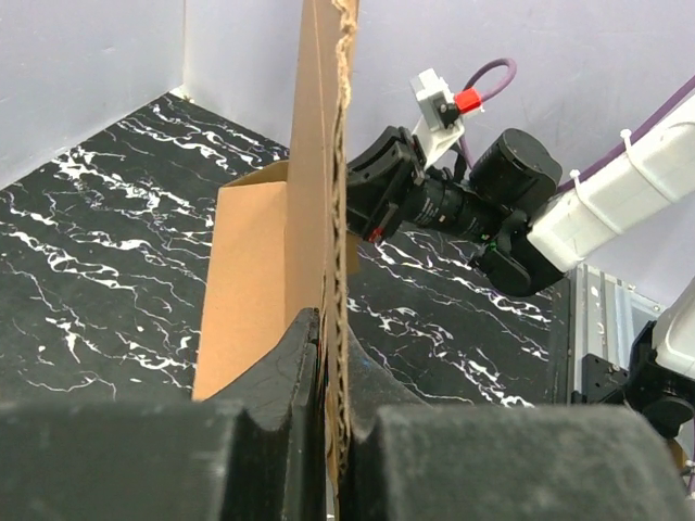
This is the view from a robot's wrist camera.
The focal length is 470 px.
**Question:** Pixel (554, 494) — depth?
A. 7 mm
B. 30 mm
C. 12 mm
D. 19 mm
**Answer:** B

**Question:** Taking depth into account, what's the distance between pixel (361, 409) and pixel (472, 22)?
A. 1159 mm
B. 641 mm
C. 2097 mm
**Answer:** B

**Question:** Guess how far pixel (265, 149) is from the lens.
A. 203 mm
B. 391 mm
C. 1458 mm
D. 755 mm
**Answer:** D

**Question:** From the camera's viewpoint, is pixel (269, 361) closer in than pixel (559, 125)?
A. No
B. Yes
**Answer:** B

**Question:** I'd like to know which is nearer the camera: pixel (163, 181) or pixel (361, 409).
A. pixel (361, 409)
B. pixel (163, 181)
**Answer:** A

